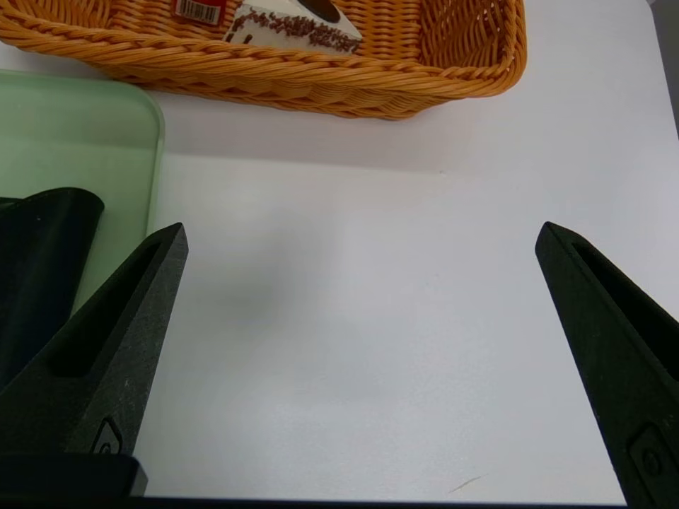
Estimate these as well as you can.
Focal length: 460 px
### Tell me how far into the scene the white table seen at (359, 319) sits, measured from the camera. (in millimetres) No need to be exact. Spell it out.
two hundred ninety-seven millimetres

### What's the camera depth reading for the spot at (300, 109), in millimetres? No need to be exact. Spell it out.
three hundred twenty-seven millimetres

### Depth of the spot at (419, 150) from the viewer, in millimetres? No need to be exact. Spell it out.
three hundred forty-three millimetres

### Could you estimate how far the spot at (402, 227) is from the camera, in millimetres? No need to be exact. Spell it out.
three hundred twenty-two millimetres

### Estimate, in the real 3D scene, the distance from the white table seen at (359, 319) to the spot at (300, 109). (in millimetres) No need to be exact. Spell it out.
one hundred fifty-three millimetres

